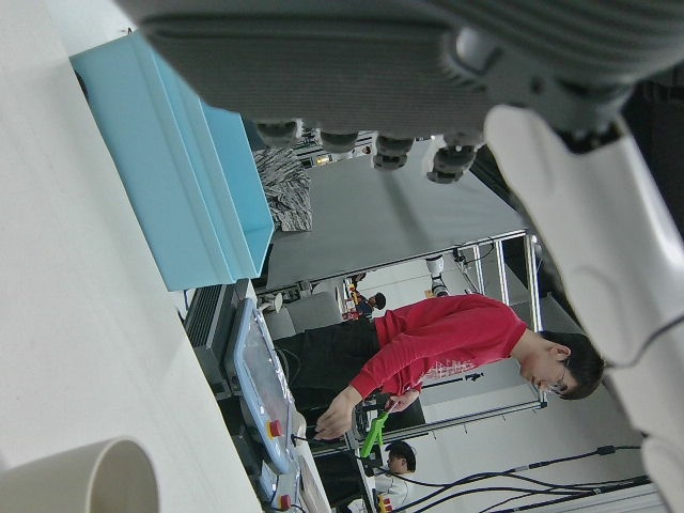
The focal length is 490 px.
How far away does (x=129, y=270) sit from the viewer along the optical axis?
0.56 meters

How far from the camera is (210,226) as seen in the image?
61.3 centimetres

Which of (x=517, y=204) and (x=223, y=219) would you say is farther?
(x=223, y=219)

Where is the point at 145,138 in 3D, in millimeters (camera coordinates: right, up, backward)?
(-230, 135, -573)

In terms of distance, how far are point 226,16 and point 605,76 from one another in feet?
0.18

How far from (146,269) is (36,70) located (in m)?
0.24

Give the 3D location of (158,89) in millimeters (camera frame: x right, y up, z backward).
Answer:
(-206, 184, -551)

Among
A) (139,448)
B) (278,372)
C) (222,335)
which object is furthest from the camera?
(278,372)

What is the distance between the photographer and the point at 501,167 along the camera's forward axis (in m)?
0.09

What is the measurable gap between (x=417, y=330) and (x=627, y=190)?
1610mm

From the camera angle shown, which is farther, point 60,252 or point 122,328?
point 122,328

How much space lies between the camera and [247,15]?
75 millimetres

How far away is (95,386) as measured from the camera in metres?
0.45

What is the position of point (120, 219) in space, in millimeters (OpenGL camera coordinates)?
(-257, 40, -568)

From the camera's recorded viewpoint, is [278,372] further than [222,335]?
Yes

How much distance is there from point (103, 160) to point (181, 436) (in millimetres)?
336

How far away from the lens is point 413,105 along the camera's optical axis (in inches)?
3.34

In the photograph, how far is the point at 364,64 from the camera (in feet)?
0.26

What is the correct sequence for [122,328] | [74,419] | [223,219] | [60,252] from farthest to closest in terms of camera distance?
[223,219] → [122,328] → [60,252] → [74,419]

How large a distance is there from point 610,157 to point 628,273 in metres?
0.02

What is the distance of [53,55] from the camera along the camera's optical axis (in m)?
0.51

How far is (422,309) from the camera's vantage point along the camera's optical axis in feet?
5.65
